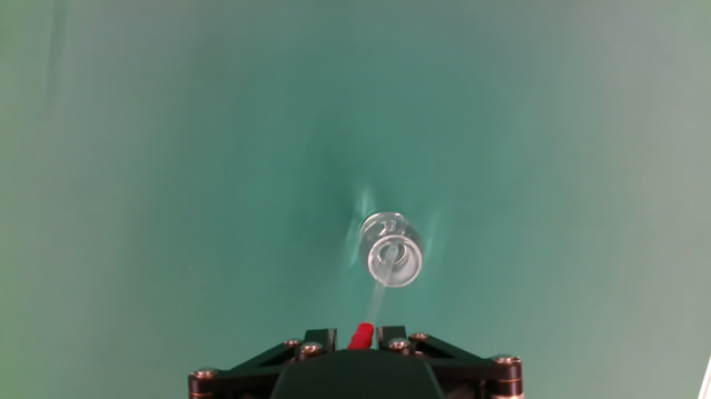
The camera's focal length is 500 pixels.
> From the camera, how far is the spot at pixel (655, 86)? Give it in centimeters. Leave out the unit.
39.7
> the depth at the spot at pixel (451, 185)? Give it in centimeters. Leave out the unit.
40.8
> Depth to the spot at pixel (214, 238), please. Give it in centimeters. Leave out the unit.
41.2
